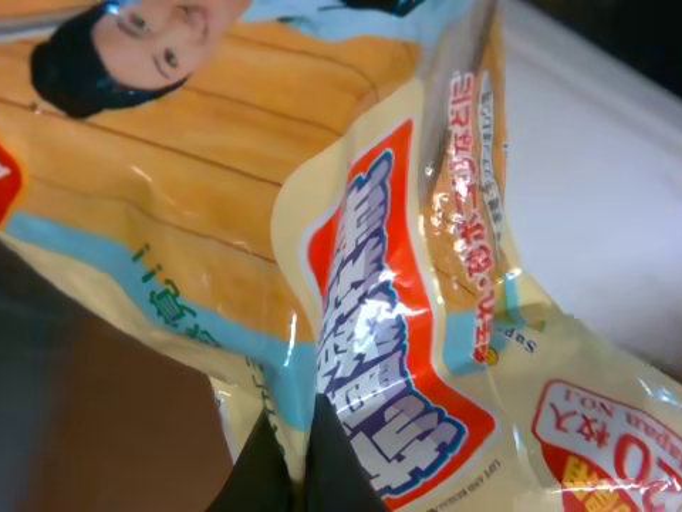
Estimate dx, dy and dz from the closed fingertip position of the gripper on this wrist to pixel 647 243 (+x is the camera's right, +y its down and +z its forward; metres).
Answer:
(0.447, -0.051, 0.602)

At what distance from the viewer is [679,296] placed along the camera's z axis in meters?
0.767

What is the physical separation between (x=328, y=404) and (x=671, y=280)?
33.32 inches

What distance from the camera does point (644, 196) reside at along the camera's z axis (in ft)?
2.045

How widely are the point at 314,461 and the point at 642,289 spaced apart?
851mm

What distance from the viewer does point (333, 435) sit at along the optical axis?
74 mm

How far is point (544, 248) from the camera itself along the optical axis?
70.4 centimetres

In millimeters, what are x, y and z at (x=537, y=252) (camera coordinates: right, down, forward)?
(290, -5, 711)

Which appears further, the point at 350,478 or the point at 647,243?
the point at 647,243

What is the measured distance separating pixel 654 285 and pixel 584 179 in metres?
0.286

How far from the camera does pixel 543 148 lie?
1.819 feet

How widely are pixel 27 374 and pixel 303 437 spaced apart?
442 mm

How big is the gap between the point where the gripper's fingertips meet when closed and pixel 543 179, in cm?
57.9

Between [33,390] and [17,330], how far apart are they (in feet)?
0.191

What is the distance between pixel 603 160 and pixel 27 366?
66.2 cm

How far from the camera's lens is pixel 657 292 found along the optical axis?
77.3cm

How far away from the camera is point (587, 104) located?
50.9 centimetres

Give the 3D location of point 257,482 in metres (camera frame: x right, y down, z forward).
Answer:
(-0.011, 0.030, 0.061)

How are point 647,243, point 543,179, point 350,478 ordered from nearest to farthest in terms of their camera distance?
1. point 350,478
2. point 543,179
3. point 647,243

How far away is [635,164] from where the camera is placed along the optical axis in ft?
1.900

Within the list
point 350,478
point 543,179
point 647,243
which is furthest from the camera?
point 647,243

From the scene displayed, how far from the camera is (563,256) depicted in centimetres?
72.0

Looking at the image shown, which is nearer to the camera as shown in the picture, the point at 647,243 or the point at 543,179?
the point at 543,179

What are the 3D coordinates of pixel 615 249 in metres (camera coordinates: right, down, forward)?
(0.400, -0.009, 0.706)

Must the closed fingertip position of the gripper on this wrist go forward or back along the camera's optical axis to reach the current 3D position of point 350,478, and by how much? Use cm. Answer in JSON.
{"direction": "back", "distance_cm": 3.3}
